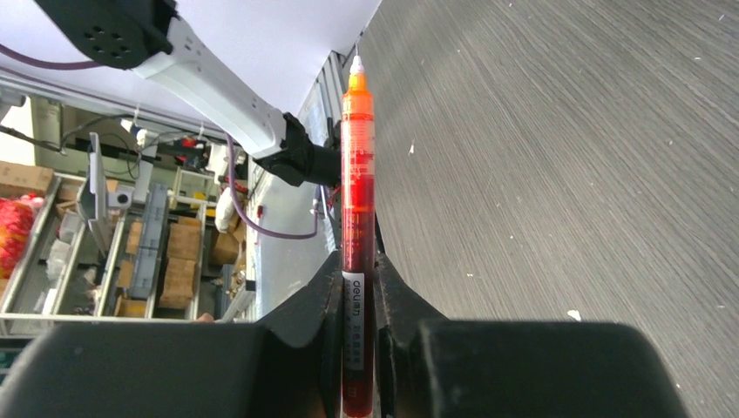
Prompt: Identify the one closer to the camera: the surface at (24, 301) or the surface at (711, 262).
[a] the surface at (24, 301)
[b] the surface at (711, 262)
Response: b

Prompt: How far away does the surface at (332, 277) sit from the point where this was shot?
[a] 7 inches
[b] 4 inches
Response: b

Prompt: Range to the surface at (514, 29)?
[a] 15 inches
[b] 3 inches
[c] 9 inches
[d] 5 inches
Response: a

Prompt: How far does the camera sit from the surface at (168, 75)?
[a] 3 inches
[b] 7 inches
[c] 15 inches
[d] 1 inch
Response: c

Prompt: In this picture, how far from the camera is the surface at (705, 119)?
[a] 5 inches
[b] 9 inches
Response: b

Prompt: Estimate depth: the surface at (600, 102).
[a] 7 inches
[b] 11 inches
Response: b

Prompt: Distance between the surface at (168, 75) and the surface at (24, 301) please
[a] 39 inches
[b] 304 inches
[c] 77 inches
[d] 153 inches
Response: d

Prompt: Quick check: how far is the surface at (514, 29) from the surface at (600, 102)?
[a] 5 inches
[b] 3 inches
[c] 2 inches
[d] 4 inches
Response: a

